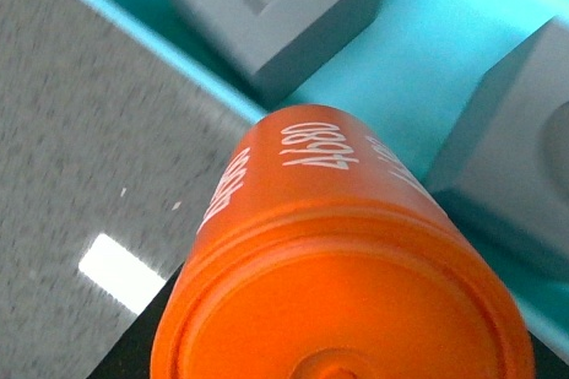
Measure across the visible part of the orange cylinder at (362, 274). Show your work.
True size ≈ 3.8 cm
Opposite edges: (180, 274), (496, 274)
Size in pixels = 496 - 180 = 316 px
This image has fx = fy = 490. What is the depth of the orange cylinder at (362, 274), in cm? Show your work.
Distance = focal length * true size / size in pixels = 490 * 3.8 / 316 = 5.9 cm
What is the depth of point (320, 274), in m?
0.06
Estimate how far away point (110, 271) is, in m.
0.29
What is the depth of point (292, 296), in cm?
5.7
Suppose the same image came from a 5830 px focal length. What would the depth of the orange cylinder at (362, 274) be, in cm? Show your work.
Distance = focal length * true size / size in pixels = 5830 * 3.8 / 316 = 70.1 cm
